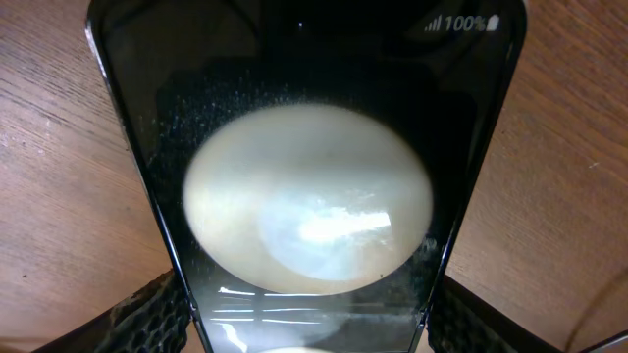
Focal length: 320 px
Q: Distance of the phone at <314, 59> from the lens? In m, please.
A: Looks like 0.062 meters.
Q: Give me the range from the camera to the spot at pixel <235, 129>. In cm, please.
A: That's 6.8 centimeters.
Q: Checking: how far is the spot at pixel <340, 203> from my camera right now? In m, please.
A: About 0.076 meters from the camera.
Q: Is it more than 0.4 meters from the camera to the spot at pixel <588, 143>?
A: no
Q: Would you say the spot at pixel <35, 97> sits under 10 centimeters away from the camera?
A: no
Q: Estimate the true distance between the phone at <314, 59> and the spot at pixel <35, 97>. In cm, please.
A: About 22.4 centimeters, straight-line.
